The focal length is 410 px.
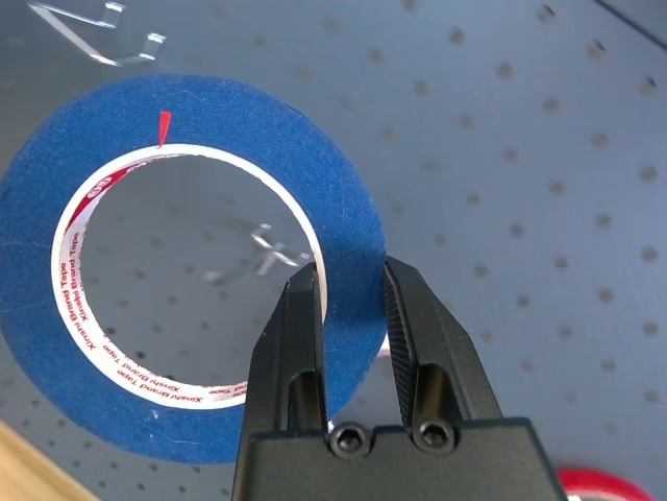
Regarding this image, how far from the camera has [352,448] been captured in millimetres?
64

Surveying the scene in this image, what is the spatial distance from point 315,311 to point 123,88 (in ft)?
0.287

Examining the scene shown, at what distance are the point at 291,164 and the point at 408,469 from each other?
9.1cm

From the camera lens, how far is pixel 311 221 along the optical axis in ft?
0.415

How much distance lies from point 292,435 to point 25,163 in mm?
115

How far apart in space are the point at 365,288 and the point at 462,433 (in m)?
0.069

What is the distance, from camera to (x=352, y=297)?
0.132m

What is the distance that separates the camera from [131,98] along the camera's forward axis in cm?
12.2

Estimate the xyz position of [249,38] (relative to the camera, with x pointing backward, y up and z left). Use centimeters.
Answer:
(-21.7, 11.3, 4.2)

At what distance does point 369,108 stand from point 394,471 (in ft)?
0.631

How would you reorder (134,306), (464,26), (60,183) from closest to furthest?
1. (60,183)
2. (464,26)
3. (134,306)

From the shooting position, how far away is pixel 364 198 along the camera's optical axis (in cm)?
12.9

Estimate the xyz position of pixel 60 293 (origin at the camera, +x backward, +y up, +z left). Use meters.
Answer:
(-0.129, -0.014, 0.085)

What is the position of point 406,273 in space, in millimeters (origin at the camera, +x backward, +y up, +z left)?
(-118, -7, -23)

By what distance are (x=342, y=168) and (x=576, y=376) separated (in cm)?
20.2

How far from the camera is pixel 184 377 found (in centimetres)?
28.8

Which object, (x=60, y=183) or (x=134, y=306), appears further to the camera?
(x=134, y=306)

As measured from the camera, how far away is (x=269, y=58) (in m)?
0.218

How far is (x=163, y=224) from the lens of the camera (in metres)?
0.258

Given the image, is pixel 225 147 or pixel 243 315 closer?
pixel 225 147

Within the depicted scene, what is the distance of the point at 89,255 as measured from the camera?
10.87 inches

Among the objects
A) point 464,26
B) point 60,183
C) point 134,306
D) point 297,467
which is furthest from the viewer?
point 134,306

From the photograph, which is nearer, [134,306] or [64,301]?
[64,301]
